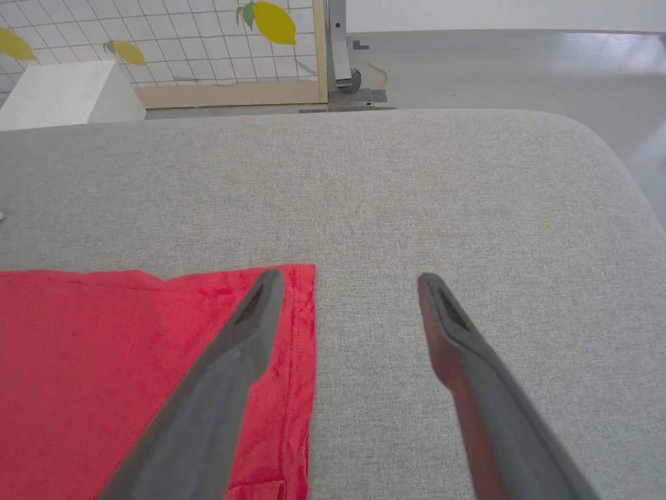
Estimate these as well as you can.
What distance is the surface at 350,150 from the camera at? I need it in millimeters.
Close to 336 millimeters.
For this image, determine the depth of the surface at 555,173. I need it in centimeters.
Close to 31.9 centimeters.
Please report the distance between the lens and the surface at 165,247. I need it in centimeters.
I'd say 27.5 centimeters.
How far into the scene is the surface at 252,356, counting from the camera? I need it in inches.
Around 3.2 inches.
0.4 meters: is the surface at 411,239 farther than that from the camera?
Nope.
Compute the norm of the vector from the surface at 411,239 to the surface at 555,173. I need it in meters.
It's about 0.166 meters.
